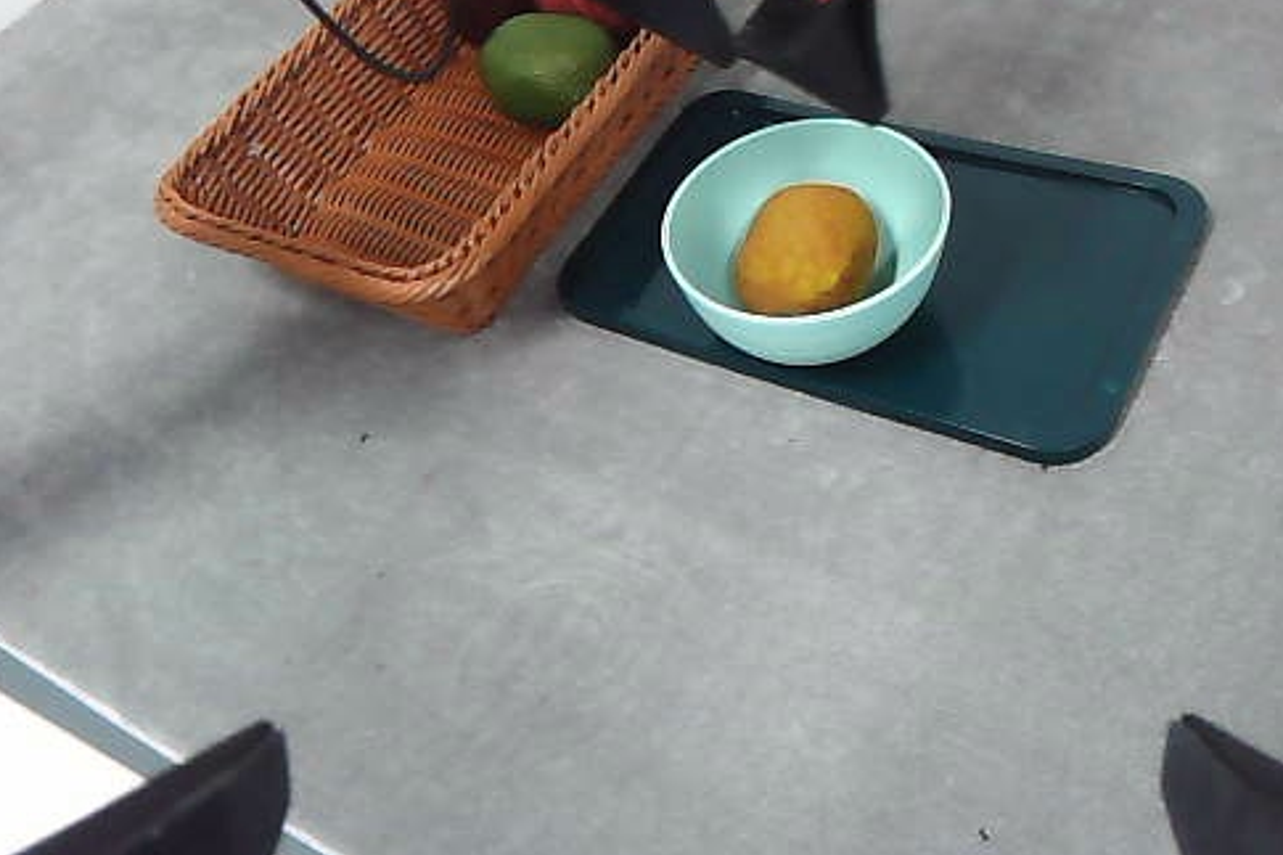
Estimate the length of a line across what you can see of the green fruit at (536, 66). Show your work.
Real span ≈ 6.0 cm
Endpoints: (502, 110), (576, 17)
Span in the image = sqrt((576 - 502)^2 + (110 - 17)^2) = 119 px
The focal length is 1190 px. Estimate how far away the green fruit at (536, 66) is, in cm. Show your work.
Depth = focal length * real span / span in the image = 1190 * 6.0 / 119 = 60.0 cm
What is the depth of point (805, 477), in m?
0.489
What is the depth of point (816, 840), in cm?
40.3
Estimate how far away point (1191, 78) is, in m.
0.583
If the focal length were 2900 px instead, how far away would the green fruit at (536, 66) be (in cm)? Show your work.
Depth = focal length * real span / span in the image = 2900 * 6.0 / 119 = 146.2 cm
